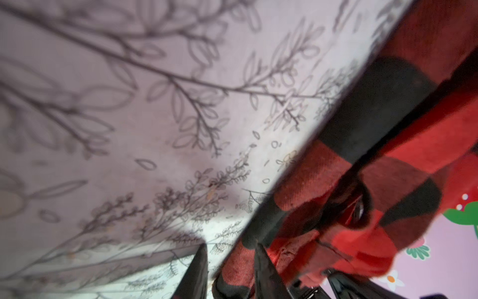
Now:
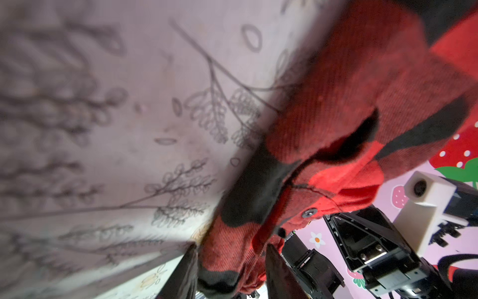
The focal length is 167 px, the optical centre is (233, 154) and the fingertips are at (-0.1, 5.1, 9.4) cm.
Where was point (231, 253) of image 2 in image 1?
[246, 270]
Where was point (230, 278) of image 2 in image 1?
[243, 292]
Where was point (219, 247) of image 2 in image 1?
[239, 264]
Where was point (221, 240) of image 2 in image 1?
[240, 259]
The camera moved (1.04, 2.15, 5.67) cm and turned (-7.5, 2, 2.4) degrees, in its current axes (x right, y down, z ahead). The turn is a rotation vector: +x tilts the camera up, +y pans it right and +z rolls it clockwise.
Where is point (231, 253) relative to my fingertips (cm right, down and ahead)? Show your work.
Same point in image 1: (246, 270)
Lens distortion: small
Without the rotation = (246, 270) rotated by (7.5, -2, -2.4) degrees = (243, 239)
Disparity in y = 239 - 253 = -14 px
Pixels from centre = 239 - 154 = 85 px
Depth = (focal length * move down - pixels from centre * move ahead) / disparity = (167 * 2.15 - 85 * 5.67) / (-14) = (359.05 - 481.95) / (-14) = -122.9 / (-14) = 8.8 cm
Right of the camera ~ -0.1 cm
Down from the camera ~ 4.8 cm
From the fingertips = (right, down, depth) - fingertips = (-0.1, 4.8, 8.8) - (-0.1, 5.1, 9.4) = (0.0, -0.3, -0.6) cm
Would the fingertips close on that exact spot? yes
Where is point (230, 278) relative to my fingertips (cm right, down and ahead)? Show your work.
Same point in image 1: (243, 292)
Lens distortion: small, but non-square pixels can throw off triangulation
Depth by eye ~ 9.7 cm
Right of the camera ~ -0.1 cm
Down from the camera ~ 6.7 cm
From the fingertips = (right, down, depth) - fingertips = (-0.1, 6.7, 9.7) - (-0.1, 5.1, 9.4) = (0.0, 1.6, 0.3) cm
Would the fingertips close on that exact spot? maybe
